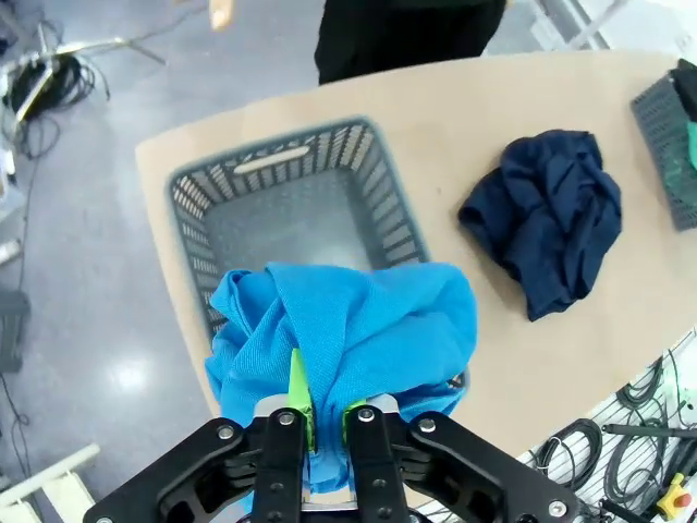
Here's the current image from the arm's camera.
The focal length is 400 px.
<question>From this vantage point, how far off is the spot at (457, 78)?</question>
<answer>0.537m</answer>
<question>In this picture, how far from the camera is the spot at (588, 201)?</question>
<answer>0.456m</answer>
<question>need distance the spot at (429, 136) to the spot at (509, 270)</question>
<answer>0.213m</answer>
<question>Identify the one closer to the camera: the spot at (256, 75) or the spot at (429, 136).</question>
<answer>the spot at (429, 136)</answer>
